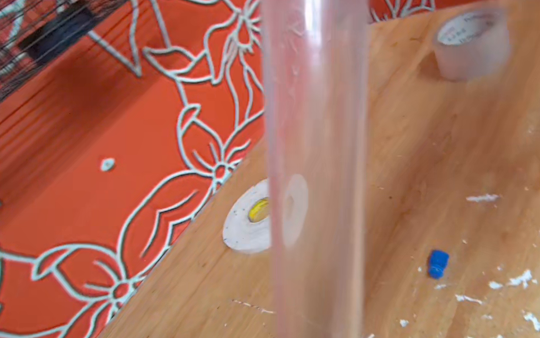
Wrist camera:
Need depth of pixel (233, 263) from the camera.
48.2cm.

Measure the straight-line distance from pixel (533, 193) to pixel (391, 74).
32.4cm.

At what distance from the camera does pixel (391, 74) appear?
58.5cm.

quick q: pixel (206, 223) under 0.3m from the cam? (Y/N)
N.

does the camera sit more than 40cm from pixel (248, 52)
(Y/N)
Y.

